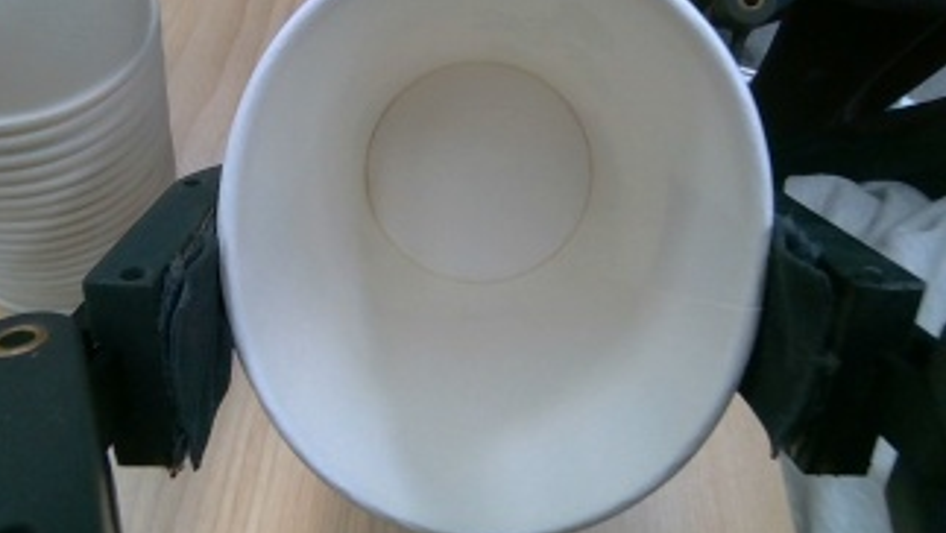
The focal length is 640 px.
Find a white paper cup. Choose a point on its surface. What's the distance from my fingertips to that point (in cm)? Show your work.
Where the fingertips would meet: pixel (454, 207), depth ≈ 11.2 cm
White paper cup: pixel (496, 180), depth ≈ 13.1 cm
Forward = object depth - fingertip depth = 13.1 - 11.2 = 1.9 cm
Right of the fingertips ≈ 1.0 cm
Down from the fingertips ≈ -0.5 cm
Straight-line distance = √(forward² + right² + down²) = √(1.9² + 1.0² + (-0.5)²) = 2.2 cm
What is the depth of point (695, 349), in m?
0.085
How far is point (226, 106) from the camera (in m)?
0.266
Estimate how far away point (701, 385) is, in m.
0.082
